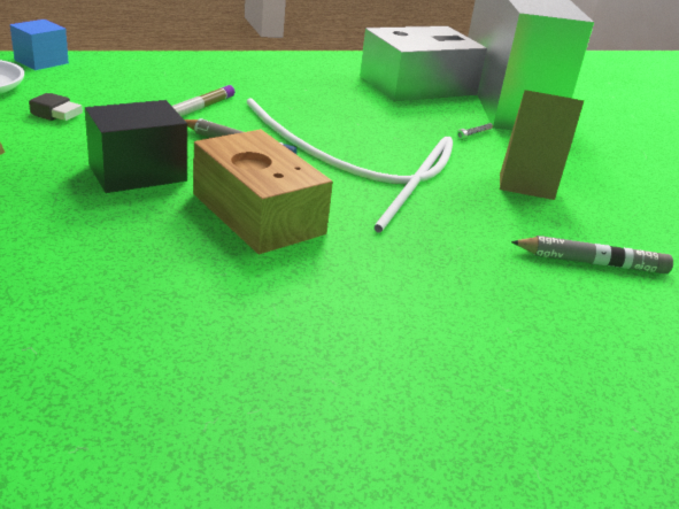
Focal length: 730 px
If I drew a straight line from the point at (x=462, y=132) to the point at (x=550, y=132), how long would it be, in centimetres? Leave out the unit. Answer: 11
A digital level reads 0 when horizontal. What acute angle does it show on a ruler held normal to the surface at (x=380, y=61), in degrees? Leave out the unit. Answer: 0
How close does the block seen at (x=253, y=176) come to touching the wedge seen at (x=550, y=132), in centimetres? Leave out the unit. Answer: 16
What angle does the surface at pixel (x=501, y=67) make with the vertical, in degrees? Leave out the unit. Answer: 1
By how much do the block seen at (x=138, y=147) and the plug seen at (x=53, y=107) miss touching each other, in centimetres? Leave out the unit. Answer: 7
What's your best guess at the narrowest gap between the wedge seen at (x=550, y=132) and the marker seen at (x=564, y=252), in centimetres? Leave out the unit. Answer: 8
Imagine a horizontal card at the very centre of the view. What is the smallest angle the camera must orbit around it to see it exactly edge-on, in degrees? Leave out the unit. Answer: 33
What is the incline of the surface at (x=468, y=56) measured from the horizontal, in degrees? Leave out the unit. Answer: 90
